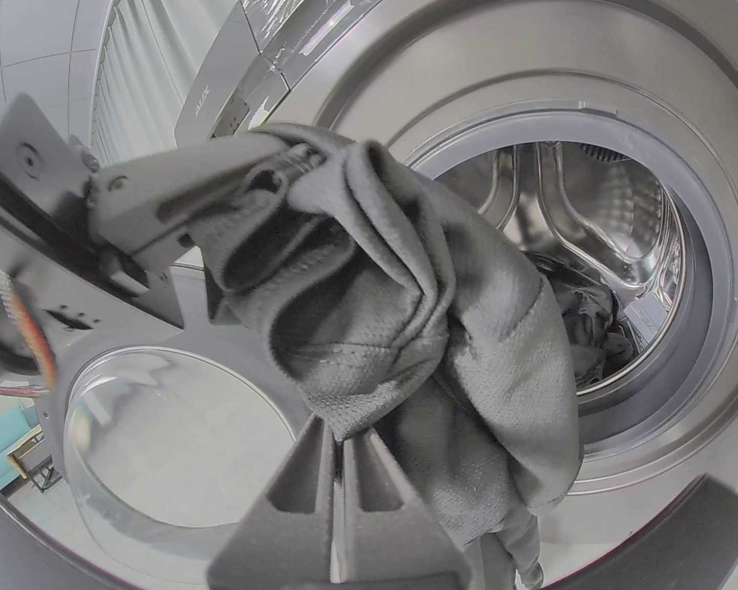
**How far back from the lens is the garment at pixel (412, 316)? I need it in inches.**
In this image, the depth of the garment at pixel (412, 316) is roughly 2.8 inches.

**closer to camera: the surface at (159, 410) or the surface at (166, 109)?**
Weighing the surface at (159, 410) against the surface at (166, 109) for camera distance, the nearer is the surface at (159, 410).

**depth of the surface at (398, 65)
I need it in inches.**
The depth of the surface at (398, 65) is 5.2 inches.

